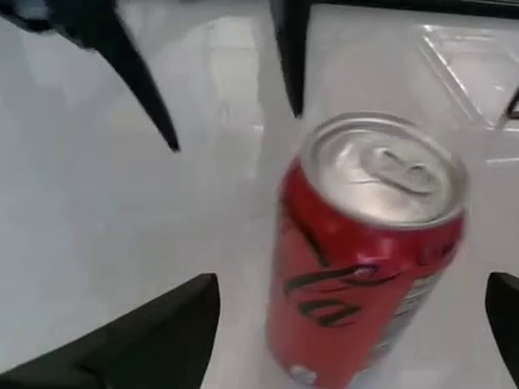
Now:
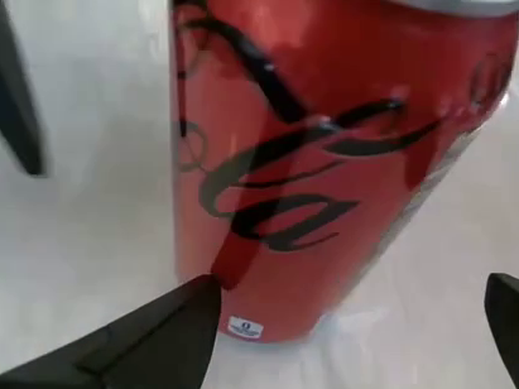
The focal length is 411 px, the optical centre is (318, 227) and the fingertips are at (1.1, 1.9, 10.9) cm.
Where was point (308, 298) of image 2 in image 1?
[343, 359]
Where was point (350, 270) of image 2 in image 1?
[368, 345]
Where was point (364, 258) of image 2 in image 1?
[376, 338]
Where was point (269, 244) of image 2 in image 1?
[317, 322]
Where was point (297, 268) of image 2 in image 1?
[334, 338]
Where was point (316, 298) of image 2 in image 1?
[348, 359]
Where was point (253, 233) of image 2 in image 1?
[308, 314]
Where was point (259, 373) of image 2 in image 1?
out of view
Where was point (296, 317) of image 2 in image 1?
[337, 370]
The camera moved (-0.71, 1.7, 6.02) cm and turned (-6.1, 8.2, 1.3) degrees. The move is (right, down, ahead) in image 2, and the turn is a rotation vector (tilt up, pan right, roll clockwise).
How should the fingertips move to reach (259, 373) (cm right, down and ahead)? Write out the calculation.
In image 1: out of view, so can't triangulate
Estimated depth ≈ 14.3 cm
Right of the camera = (x − centre x) × depth ÷ focal length = (259 − 318) × 14.3 ÷ 411 = -2.1 cm
Down from the camera = (y − centre y) × depth ÷ focal length = (373 − 227) × 14.3 ÷ 411 = 5.1 cm
Offset = (right, down, depth) − fingertips = (-2.1, 5.1, 14.3) − (1.1, 1.9, 10.9) = (-3.2, 3.2, 3.4) cm
Between the fingers? no
